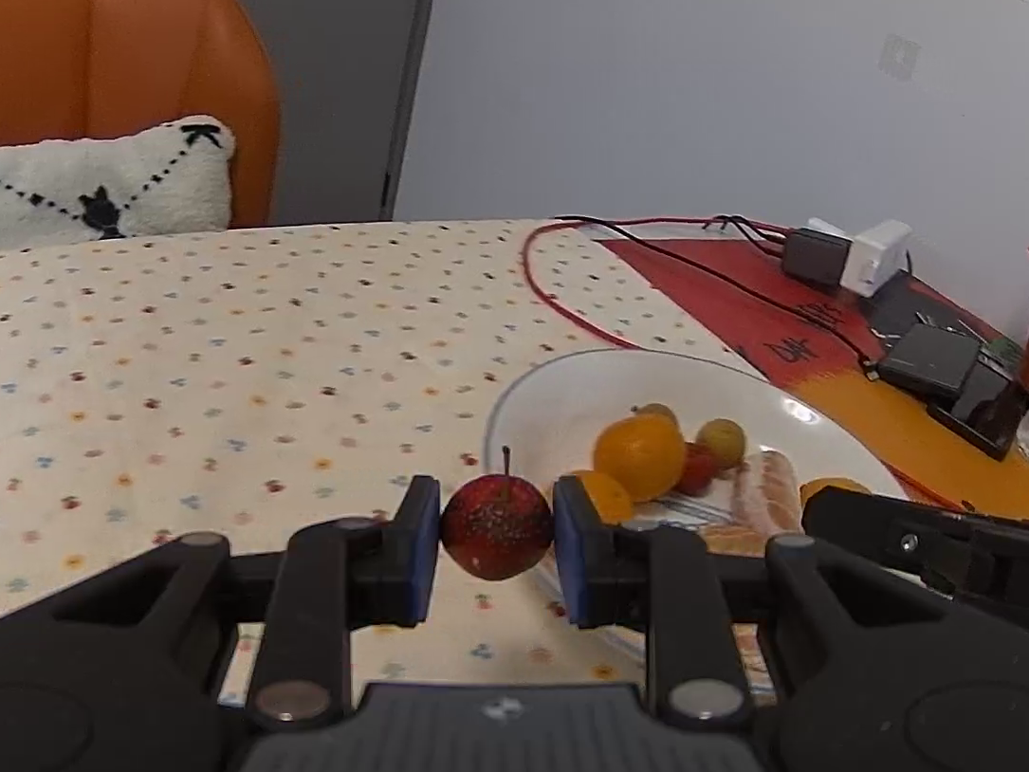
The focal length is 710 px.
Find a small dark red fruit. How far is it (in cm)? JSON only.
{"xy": [495, 527], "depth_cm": 13.5}
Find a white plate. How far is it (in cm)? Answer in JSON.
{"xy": [557, 395], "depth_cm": 32.3}
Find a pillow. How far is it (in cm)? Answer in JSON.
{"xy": [35, 191], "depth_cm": 60.4}
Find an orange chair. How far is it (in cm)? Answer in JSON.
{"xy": [87, 91], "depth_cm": 72.2}
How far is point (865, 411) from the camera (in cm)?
44.4
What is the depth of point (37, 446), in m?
0.254
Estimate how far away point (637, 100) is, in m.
1.204
